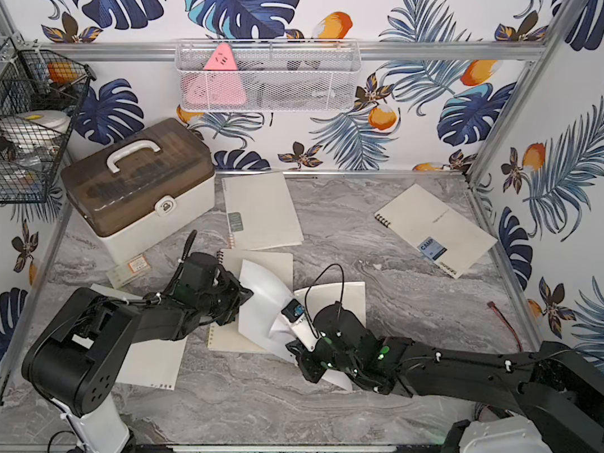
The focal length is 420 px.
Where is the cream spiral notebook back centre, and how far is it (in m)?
(259, 213), 1.141 m
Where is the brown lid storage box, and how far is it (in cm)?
(135, 190), 91.9 cm
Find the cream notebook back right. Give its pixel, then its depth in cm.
(442, 234), 110.5 cm
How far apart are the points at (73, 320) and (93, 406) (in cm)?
10.3
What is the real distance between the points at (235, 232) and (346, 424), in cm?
51.7
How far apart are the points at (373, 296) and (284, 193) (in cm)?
38.6
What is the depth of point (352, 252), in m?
1.071
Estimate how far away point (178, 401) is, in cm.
84.3
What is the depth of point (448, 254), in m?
1.059
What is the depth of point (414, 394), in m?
0.607
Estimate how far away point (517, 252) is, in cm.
107.6
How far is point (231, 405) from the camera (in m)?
0.837
